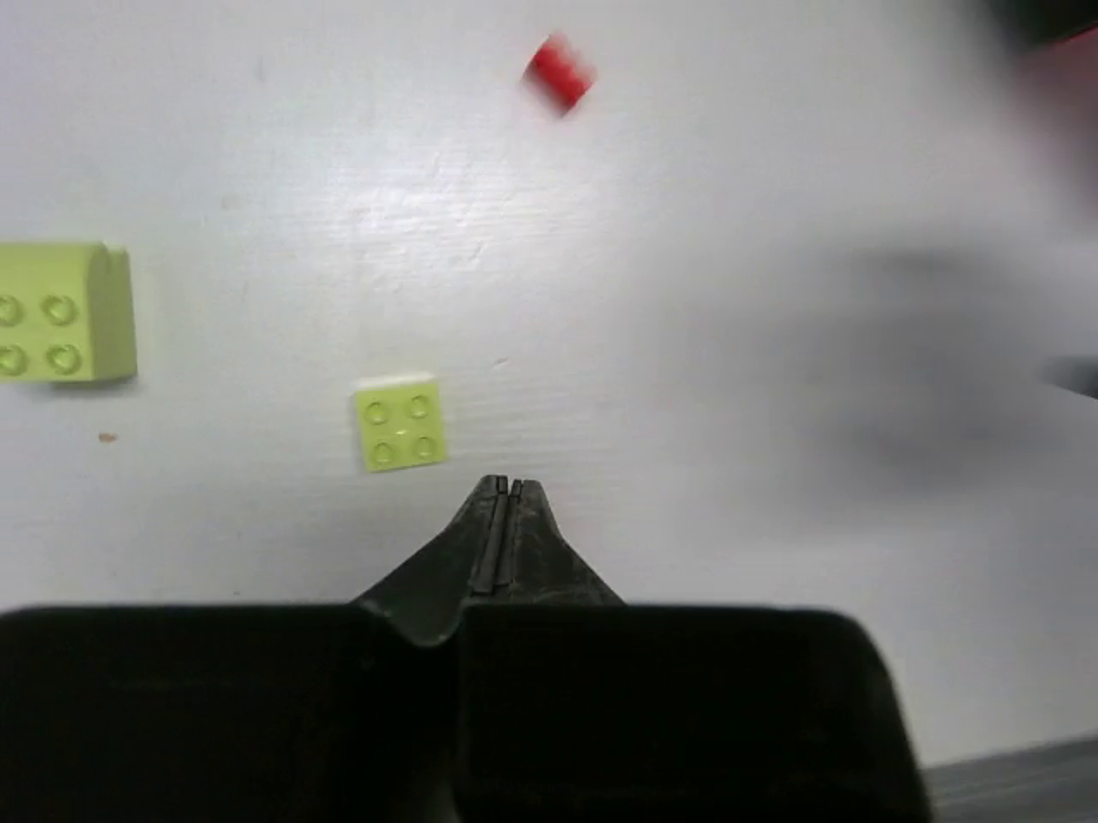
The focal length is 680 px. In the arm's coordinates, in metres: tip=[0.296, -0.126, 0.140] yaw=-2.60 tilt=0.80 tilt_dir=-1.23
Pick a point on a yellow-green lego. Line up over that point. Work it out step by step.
Yellow-green lego: at (402, 429)
Where the gripper would land: (459, 425)
Gap right in the picture ≈ -0.024 m
Gap up in the picture ≈ 0.001 m
Picture right, in the arm's axes = (cos(yaw), sin(yaw)) = (cos(-2.60), sin(-2.60)) = (-0.857, -0.516)
Picture up, in the arm's axes = (-sin(yaw), cos(yaw)) = (0.516, -0.857)
Move = gap right × picture right + gap up × picture up = -0.024 × (-0.857, -0.516) + 0.001 × (0.516, -0.857) = (0.021, 0.012) m
New position = tip + move = (0.296, -0.126) + (0.021, 0.012) = (0.317, -0.114) m
Length of the move = √(0.021² + 0.012²) = 0.024 m
Lined up to begin with (within 0.02 m)? 0.024 ≥ 0.02, so no
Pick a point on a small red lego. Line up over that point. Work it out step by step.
Small red lego: at (555, 64)
Where the gripper would land: (459, 425)
Gap right in the picture ≈ 0.037 m
Gap up in the picture ≈ 0.142 m
Picture right, in the arm's axes = (cos(yaw), sin(yaw)) = (cos(-2.60), sin(-2.60)) = (-0.857, -0.516)
Picture up, in the arm's axes = (-sin(yaw), cos(yaw)) = (0.516, -0.857)
Move = gap right × picture right + gap up × picture up = 0.037 × (-0.857, -0.516) + 0.142 × (0.516, -0.857) = (0.042, -0.141) m
New position = tip + move = (0.296, -0.126) + (0.042, -0.141) = (0.338, -0.267) m
Length of the move = √(0.042² + (-0.141)²) = 0.147 m
Lined up to begin with (within 0.02 m)? 0.147 ≥ 0.02, so no
